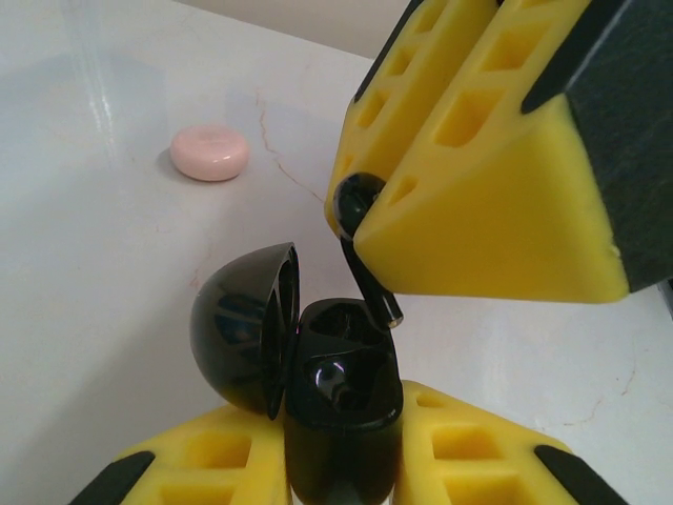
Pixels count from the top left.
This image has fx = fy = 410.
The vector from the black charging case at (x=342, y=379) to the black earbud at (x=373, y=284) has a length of 0.02 m.
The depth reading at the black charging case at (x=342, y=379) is 0.08 m.
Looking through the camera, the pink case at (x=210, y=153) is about 0.26 m away.
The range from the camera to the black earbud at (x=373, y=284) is 0.08 m.
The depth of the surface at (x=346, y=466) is 0.06 m.
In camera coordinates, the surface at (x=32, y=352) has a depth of 0.16 m.
